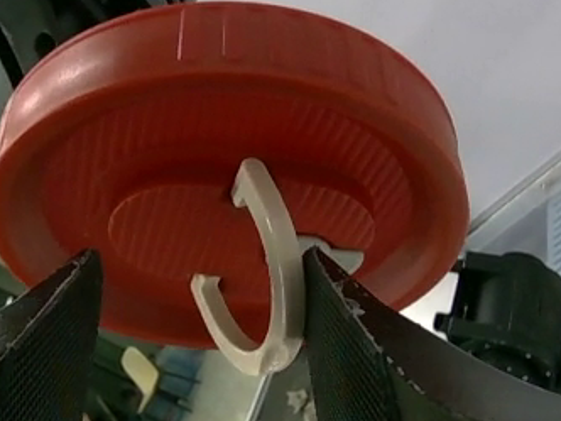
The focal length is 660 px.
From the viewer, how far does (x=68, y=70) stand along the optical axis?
126 mm

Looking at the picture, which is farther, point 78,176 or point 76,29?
point 76,29

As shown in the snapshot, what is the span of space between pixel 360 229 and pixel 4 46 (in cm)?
14.2

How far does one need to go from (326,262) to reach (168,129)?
4.3 cm

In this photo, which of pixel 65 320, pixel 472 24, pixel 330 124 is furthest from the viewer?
pixel 472 24

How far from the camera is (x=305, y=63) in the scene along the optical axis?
12.1 cm

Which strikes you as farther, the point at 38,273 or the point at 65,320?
the point at 38,273

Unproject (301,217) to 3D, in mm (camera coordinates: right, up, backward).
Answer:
(5, -1, -157)

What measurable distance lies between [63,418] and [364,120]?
7.5cm

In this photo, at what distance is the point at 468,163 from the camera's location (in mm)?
798

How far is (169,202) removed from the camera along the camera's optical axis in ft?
0.497

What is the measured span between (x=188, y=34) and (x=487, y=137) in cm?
68.7

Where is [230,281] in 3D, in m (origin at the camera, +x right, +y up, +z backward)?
(-0.014, -0.019, -0.181)

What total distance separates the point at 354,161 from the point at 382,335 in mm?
57

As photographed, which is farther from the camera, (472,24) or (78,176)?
(472,24)

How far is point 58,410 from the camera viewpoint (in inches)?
3.92

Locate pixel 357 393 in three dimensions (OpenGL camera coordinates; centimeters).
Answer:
(1.0, -2.5, -9.3)

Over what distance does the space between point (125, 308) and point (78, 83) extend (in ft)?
0.272

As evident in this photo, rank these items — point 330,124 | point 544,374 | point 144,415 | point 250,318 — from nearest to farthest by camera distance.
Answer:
point 330,124
point 250,318
point 544,374
point 144,415

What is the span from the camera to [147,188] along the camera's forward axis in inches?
5.81

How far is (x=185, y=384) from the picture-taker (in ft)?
16.081

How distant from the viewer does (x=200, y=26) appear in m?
0.123

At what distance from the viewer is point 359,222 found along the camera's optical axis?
15.8 cm
